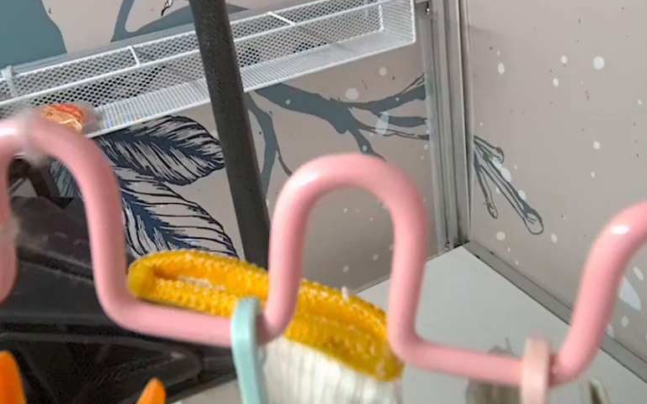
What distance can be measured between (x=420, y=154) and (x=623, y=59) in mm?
320

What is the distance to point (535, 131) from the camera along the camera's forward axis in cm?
70.0

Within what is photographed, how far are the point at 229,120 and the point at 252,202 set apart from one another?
46mm

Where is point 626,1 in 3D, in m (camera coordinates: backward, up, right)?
(-0.538, 0.179, 0.288)

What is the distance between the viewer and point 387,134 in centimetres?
80.0

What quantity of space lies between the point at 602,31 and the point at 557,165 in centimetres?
16.4

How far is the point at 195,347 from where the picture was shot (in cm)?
15.7

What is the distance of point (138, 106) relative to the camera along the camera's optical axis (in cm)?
55.7

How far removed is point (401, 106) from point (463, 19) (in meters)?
0.133

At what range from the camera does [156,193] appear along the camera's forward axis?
2.277 feet

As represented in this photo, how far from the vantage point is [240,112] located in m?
0.288

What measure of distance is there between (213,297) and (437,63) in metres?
0.683

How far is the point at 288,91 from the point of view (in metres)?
0.717

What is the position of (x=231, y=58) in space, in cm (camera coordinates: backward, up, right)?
(-27.4, 6.6, -4.5)

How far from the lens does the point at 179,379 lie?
0.161 meters

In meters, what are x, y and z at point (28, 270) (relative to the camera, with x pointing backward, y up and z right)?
(-0.155, -0.017, -0.082)

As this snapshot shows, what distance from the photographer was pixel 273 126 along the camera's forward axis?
0.726 m
